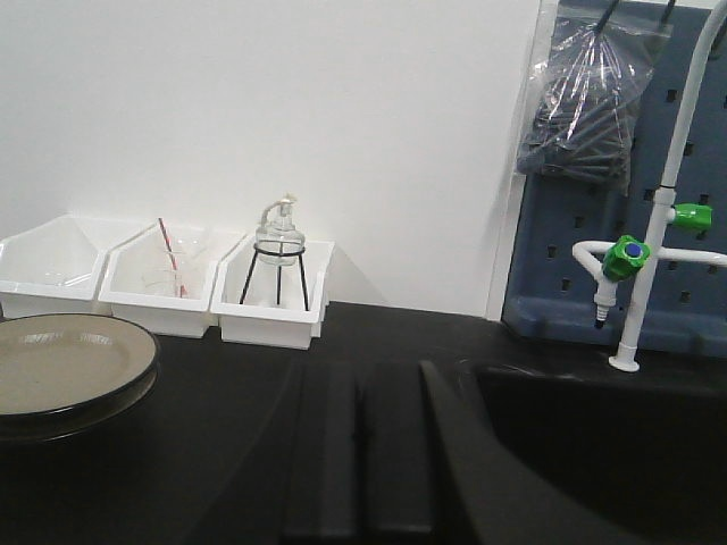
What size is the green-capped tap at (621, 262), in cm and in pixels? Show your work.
True size: about 5.4 cm
Opposite edges: (611, 280), (636, 241)
Size in pixels = sqrt((636 - 611)^2 + (280 - 241)^2) = 46 px
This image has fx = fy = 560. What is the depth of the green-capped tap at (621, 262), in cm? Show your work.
Depth = focal length * true size / size in pixels = 560 * 5.4 / 46 = 65.7 cm
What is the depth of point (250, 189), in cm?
97.7
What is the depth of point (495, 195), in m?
0.97
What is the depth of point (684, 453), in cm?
83.2
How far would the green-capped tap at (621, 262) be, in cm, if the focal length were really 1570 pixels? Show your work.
Depth = focal length * true size / size in pixels = 1570 * 5.4 / 46 = 184.3 cm
